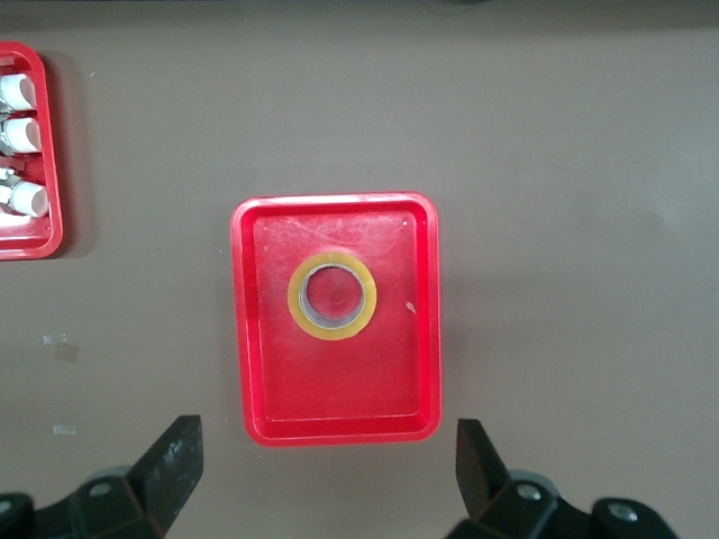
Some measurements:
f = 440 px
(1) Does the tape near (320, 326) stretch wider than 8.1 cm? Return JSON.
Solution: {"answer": true}
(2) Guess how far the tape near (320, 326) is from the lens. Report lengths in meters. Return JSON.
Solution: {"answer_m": 0.547}
